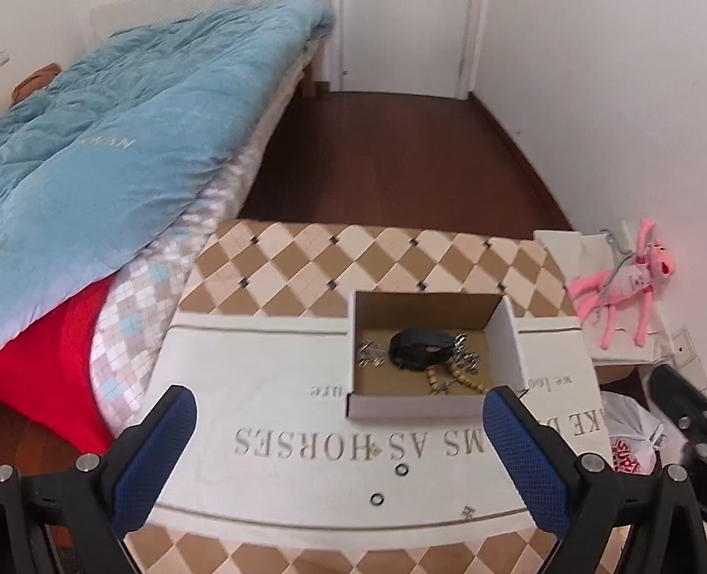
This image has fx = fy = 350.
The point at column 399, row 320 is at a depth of 41 cm.
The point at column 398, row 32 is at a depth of 173 cm.
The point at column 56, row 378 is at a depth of 33 cm.
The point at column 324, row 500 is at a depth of 30 cm.
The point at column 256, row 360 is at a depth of 39 cm.
